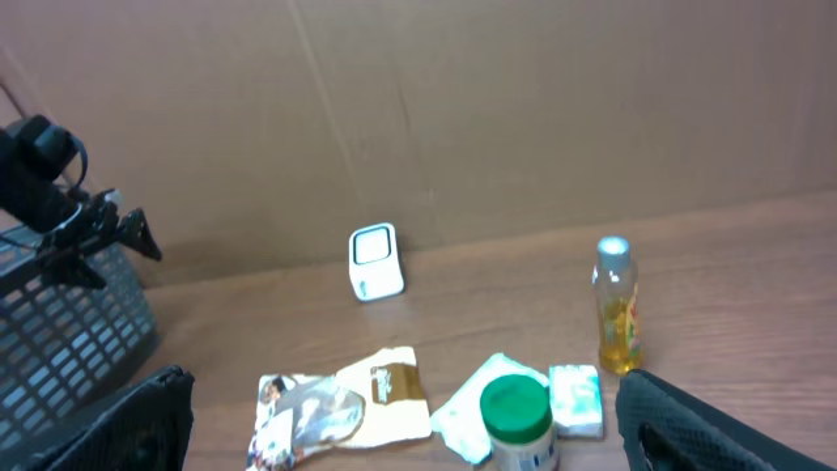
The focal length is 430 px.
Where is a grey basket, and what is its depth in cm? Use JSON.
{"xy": [76, 331], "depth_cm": 66.4}
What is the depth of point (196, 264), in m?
1.050
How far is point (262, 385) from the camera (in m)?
0.588
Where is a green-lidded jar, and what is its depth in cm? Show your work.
Pixel: (515, 411)
Opposite edges: (488, 430), (552, 418)
Apparent span = √((552 − 488)² + (430 − 418)²) = 65 px
Actual span ≈ 5.9 cm
Depth = focal length × actual span / apparent span = 430 × 5.9 / 65 = 39.0 cm
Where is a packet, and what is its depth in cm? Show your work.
Pixel: (353, 410)
Opposite edges: (256, 427), (422, 390)
Apparent span = √((422 − 256)² + (427 − 390)²) = 170 px
Actual span ≈ 21.9 cm
Depth = focal length × actual span / apparent span = 430 × 21.9 / 170 = 55.4 cm
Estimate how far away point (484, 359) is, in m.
0.570
